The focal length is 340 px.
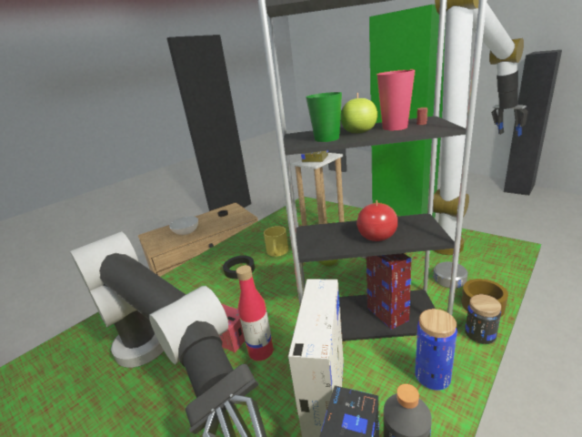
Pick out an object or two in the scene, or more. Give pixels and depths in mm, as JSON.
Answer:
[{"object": "bottle", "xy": [254, 317], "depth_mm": 715}, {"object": "can", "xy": [445, 275], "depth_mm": 911}, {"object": "mug", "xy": [277, 242], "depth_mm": 1149}]

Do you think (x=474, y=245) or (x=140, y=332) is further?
(x=474, y=245)

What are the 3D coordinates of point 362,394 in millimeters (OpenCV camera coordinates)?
(104, 256, 488)

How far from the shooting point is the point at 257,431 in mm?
469

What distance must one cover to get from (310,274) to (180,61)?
7.232ft

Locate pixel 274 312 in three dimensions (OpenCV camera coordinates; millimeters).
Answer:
(-46, 256, 910)

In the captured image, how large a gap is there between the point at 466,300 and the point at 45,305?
8.240ft

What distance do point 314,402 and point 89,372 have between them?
586 mm

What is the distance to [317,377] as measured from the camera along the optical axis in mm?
502

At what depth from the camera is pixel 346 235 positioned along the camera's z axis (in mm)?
763

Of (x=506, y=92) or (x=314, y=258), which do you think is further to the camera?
(x=506, y=92)

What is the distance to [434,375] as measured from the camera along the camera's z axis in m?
0.632

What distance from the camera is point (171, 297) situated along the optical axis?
2.099 ft

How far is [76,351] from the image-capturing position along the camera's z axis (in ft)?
2.841

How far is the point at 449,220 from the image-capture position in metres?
1.022

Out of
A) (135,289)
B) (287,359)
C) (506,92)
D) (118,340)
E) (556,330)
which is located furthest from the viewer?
(556,330)

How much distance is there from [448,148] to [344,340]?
58.3 centimetres

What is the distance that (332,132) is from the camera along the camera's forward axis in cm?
61.2
